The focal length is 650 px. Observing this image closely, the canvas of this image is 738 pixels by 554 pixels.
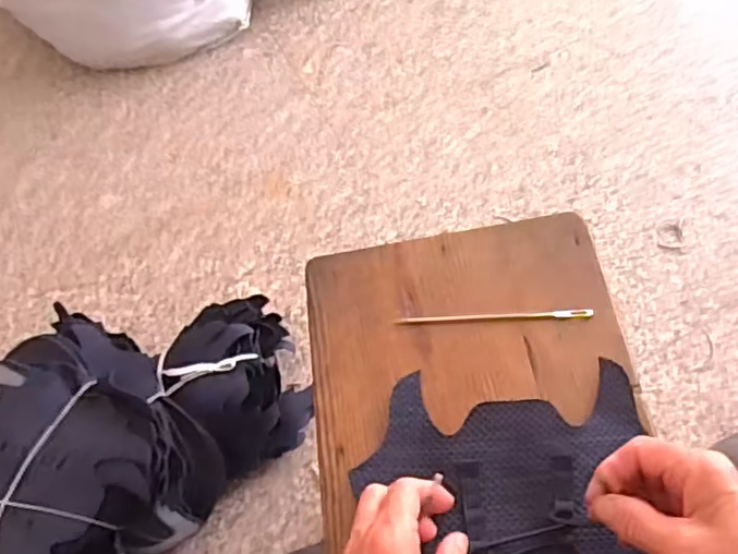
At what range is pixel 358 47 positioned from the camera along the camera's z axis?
128.9 centimetres

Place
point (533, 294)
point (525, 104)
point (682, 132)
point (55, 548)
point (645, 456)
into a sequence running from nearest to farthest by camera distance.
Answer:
point (645, 456)
point (533, 294)
point (55, 548)
point (682, 132)
point (525, 104)

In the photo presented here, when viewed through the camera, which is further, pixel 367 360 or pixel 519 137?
pixel 519 137

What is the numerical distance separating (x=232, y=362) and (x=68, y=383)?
188 millimetres

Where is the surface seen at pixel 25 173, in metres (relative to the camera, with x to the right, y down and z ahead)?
(-0.545, -0.164, 1.234)

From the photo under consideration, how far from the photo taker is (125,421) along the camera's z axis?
0.71m

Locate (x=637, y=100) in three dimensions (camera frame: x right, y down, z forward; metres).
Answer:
(0.477, -0.311, 1.104)

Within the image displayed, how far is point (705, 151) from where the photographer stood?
1.02m

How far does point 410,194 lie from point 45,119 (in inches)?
26.12

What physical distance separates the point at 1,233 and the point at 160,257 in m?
0.26

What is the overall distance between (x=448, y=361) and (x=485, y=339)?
1.27 inches

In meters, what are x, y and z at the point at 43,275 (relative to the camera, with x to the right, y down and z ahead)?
(-0.479, 0.004, 1.124)

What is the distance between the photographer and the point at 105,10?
1.23m

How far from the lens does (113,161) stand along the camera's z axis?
122.1cm

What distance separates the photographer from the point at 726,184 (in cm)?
97.0

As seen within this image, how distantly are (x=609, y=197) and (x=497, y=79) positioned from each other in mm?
331

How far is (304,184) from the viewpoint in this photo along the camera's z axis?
3.734 feet

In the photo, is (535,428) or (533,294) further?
(533,294)

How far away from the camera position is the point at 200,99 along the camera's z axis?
1.28 meters

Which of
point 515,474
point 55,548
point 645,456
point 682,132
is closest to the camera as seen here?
point 645,456

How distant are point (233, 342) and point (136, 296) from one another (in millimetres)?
260

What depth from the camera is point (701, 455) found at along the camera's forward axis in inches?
12.40

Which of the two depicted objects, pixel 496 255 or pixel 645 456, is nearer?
pixel 645 456
